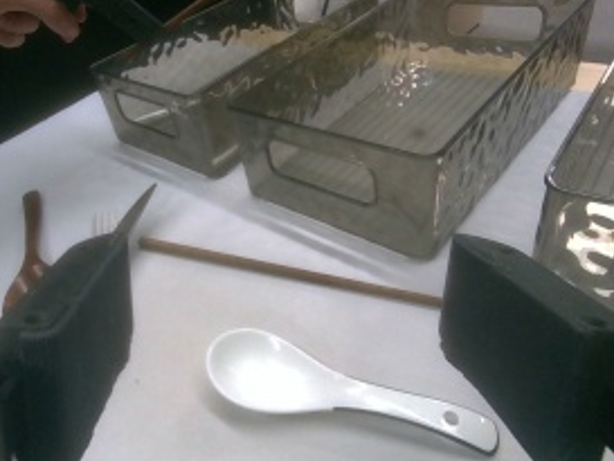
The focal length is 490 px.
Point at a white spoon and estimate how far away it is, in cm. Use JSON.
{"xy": [268, 376], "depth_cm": 24.9}
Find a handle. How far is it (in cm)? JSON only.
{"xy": [453, 421], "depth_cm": 21.2}
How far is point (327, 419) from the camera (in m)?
0.234
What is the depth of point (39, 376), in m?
0.065
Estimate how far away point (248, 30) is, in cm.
56.8
